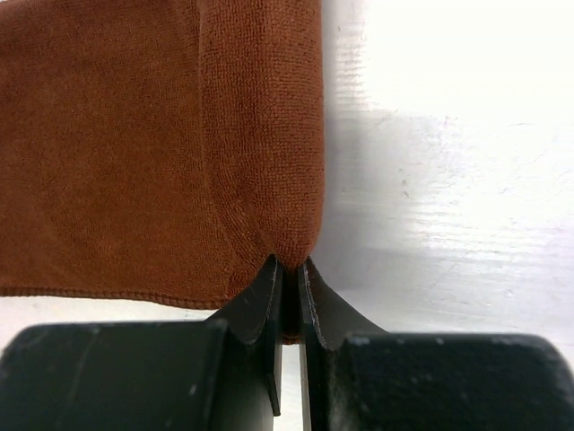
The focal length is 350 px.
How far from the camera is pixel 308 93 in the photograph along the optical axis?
12.7 centimetres

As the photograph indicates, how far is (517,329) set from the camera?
0.510 ft

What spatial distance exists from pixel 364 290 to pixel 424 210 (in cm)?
4.7

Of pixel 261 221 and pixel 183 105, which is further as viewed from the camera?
pixel 183 105

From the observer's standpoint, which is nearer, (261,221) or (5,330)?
(261,221)

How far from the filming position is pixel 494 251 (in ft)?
0.489

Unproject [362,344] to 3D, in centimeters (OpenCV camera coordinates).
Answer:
(0.6, 1.2, 3.3)

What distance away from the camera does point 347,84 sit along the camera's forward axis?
14.6 centimetres

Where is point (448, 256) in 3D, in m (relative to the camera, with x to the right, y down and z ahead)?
(0.068, 0.015, 0.154)

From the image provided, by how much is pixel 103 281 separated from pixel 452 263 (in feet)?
0.582

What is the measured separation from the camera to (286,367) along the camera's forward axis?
190mm

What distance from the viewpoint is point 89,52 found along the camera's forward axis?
16.2 centimetres

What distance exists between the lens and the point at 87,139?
174 mm

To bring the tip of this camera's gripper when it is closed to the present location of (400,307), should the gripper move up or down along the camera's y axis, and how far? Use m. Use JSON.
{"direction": "down", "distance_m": 0.023}

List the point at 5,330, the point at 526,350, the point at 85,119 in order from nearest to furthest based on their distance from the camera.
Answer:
the point at 526,350
the point at 85,119
the point at 5,330

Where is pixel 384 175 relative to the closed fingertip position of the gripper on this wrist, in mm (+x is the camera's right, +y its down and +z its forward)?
(40, -37, 2)

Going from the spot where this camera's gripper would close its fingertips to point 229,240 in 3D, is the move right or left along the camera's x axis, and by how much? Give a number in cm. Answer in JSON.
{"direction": "left", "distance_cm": 2.6}

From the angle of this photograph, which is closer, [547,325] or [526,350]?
[526,350]

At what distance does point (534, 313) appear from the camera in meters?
0.152

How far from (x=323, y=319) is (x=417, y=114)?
10.0 centimetres

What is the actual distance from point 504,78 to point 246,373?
14.1 cm

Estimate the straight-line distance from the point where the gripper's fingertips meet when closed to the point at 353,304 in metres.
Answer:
0.044

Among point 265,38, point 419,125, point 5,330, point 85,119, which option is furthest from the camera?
point 5,330

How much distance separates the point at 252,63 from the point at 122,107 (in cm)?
7.8

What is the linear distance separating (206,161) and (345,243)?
0.072 metres

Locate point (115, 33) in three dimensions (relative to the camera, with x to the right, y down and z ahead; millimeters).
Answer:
(-81, -85, 158)

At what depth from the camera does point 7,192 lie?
19.2 centimetres
